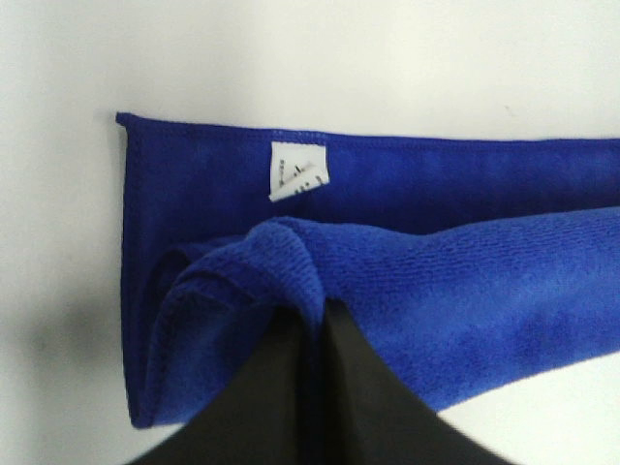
The distance between the lens and the white tag at (297, 171) is 20.2 cm.
Between the white tag at (297, 171) and the spot at pixel (108, 266), the distance is 8.3 cm.
Along the camera's viewing axis, the spot at pixel (98, 126) is 17.9 cm out.
